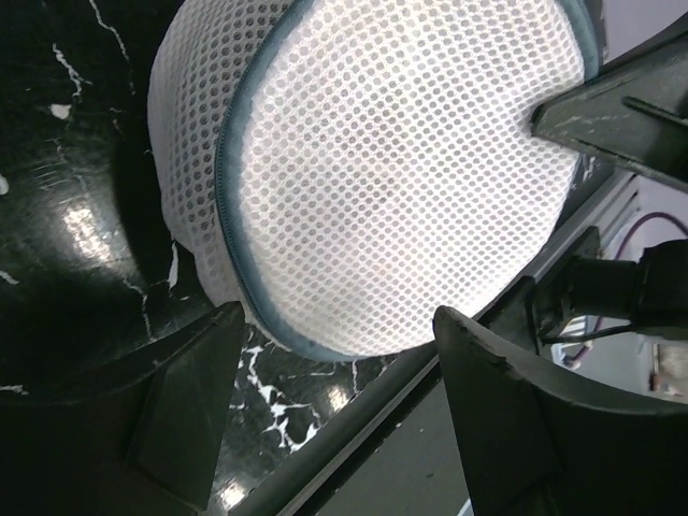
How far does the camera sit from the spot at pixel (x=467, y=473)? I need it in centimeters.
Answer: 11.2 cm
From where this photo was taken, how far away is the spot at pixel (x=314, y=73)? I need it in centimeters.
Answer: 12.7 cm
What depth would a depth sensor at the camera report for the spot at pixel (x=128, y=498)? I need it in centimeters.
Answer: 7.4 cm
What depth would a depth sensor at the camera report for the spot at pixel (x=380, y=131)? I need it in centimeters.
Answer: 14.5 cm
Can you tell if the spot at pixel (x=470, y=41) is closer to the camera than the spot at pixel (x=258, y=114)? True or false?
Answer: false
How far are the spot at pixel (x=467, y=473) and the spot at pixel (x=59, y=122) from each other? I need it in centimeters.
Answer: 18.1 cm
